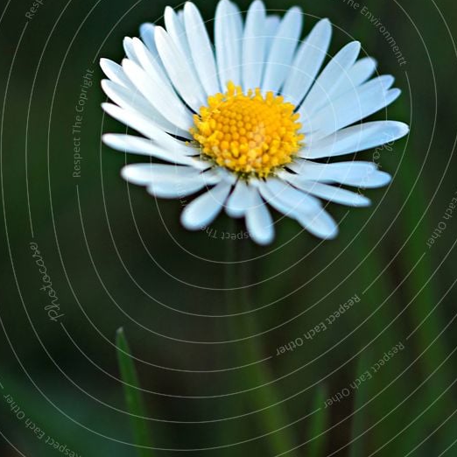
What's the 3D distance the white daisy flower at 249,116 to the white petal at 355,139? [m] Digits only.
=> 0.008
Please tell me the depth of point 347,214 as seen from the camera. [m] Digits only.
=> 0.091
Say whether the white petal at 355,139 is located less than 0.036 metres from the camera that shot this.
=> No
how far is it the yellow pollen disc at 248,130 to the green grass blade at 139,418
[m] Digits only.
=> 0.022
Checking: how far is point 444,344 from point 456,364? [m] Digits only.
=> 0.002
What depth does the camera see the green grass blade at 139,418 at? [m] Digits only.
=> 0.079
